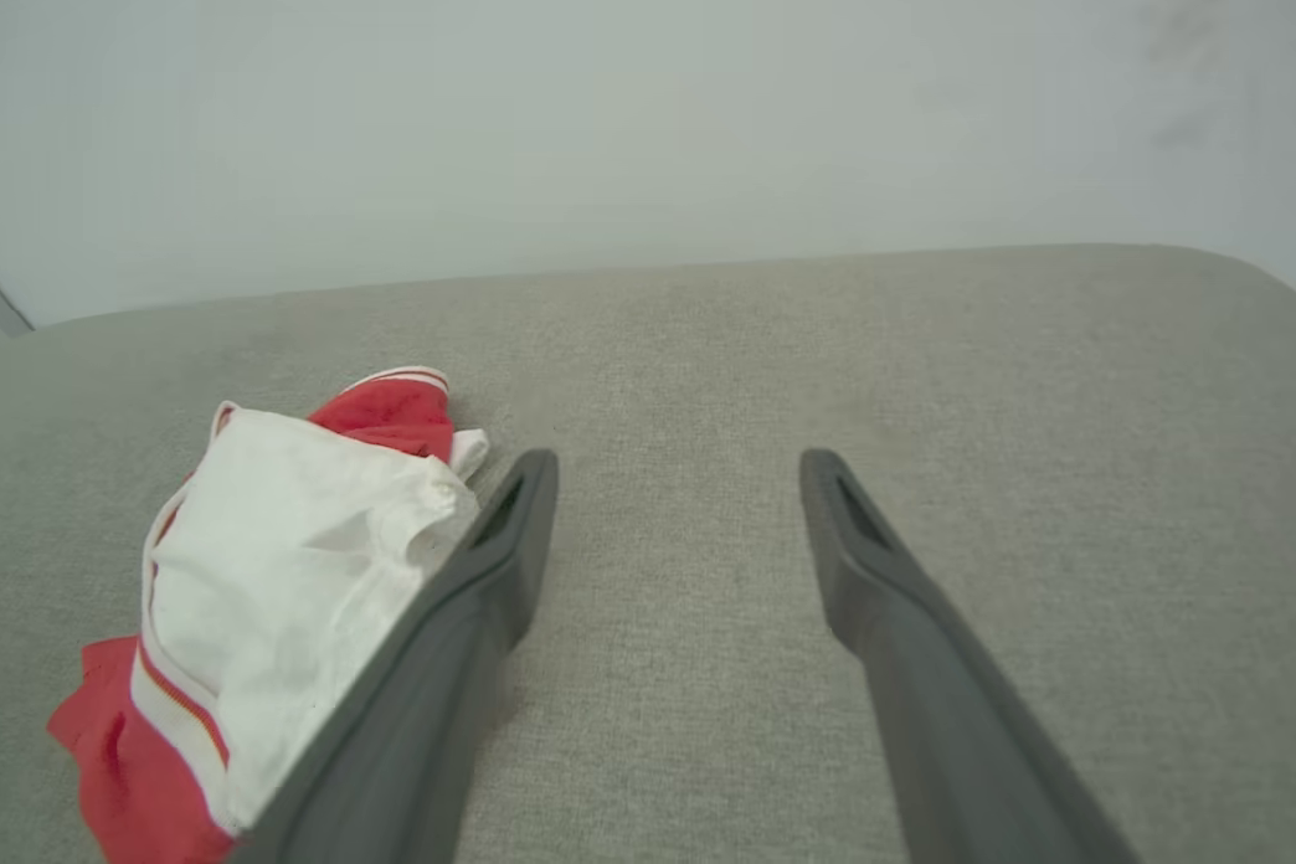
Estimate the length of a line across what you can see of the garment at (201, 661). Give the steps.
Real span ≈ 20.2 cm
Edges: (87, 820), (415, 369)
Span in the image = sqrt((415 - 87)^2 + (820 - 369)^2) = 558 px
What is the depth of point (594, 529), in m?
0.257
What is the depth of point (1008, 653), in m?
0.201
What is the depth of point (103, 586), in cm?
26.8
